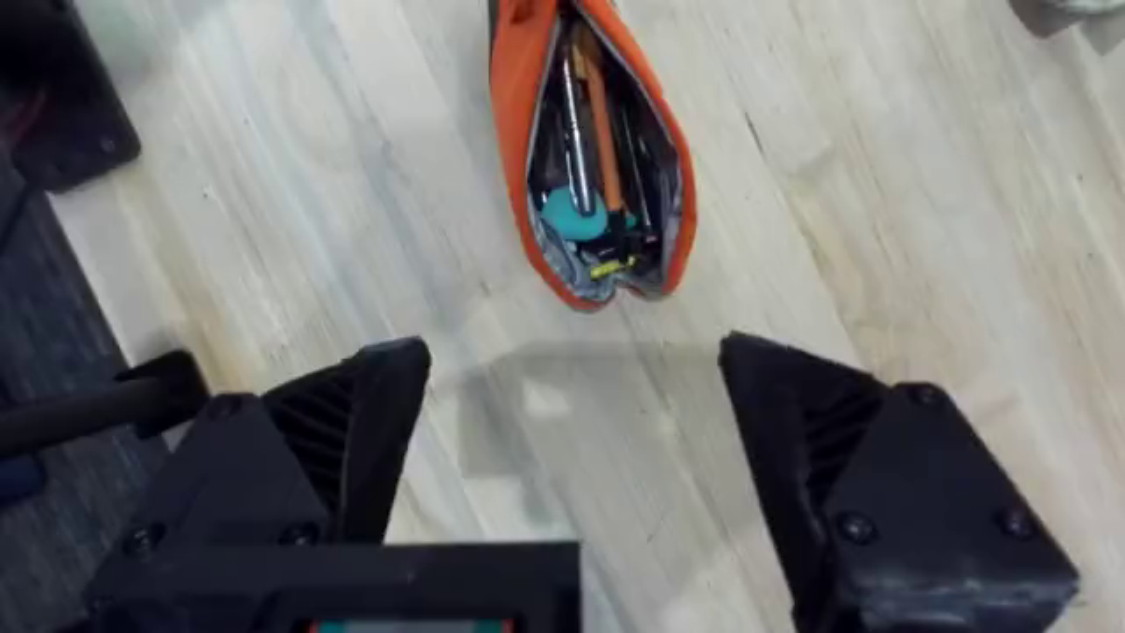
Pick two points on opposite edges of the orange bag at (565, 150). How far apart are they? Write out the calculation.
True size ≈ 9.3 cm
Edge pixels: (504, 163), (676, 128)
Size in the image = √((676 - 504)² + (163 - 128)²) = 176 px
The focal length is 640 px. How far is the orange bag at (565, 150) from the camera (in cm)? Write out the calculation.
Depth = focal length · true size / size in the image = 640 · 9.3 / 176 = 33.8 cm
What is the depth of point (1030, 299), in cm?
44.2
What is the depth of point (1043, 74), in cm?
44.0
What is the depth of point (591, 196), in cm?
39.8
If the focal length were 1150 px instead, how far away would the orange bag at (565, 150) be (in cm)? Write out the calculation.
Depth = focal length · true size / size in the image = 1150 · 9.3 / 176 = 60.8 cm
